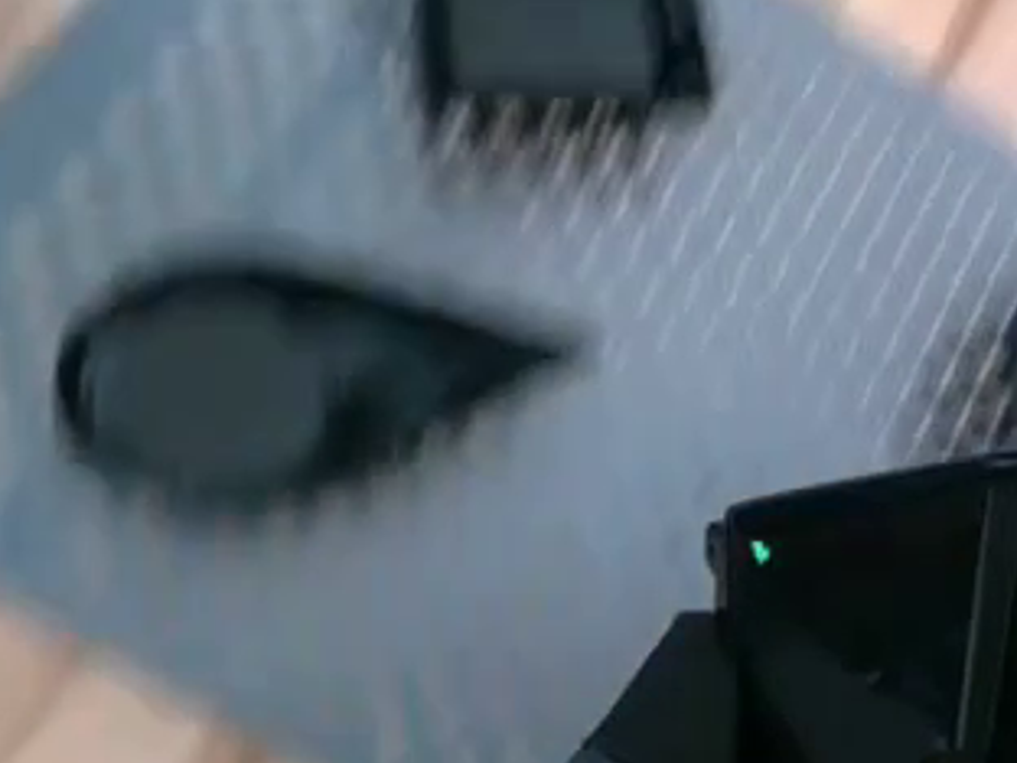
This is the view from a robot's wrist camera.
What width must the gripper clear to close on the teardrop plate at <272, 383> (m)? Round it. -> Roughly 0.04 m
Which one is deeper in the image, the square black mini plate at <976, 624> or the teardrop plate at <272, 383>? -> The teardrop plate
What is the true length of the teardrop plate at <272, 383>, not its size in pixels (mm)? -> Roughly 85 mm
